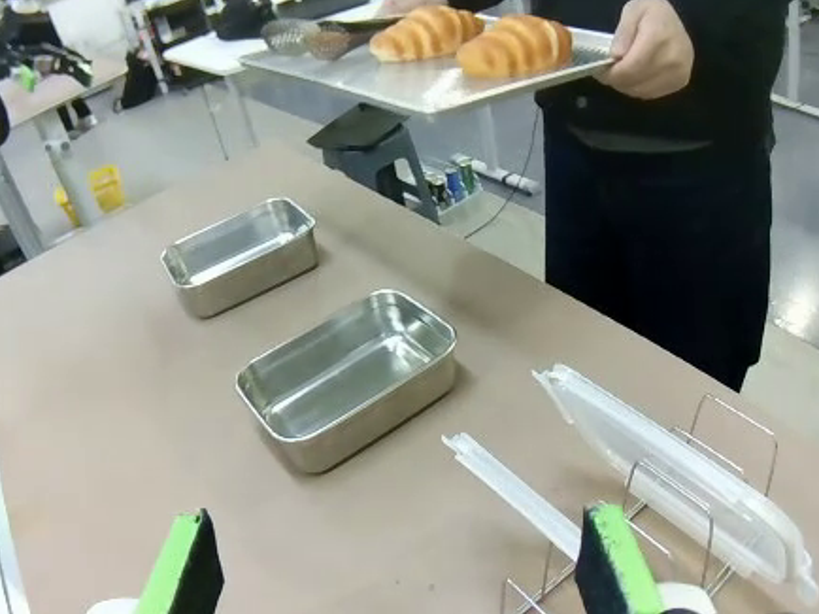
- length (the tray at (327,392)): 19 centimeters
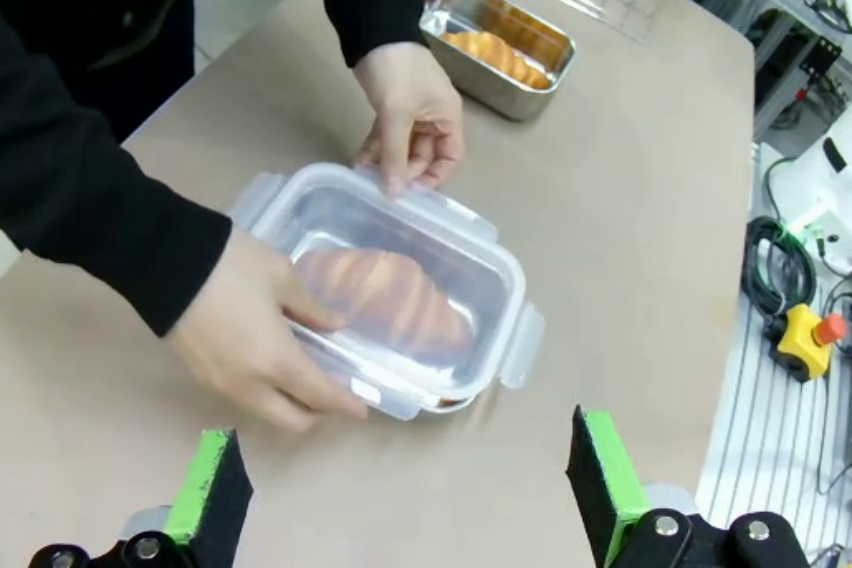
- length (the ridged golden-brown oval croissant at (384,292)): 12 centimeters
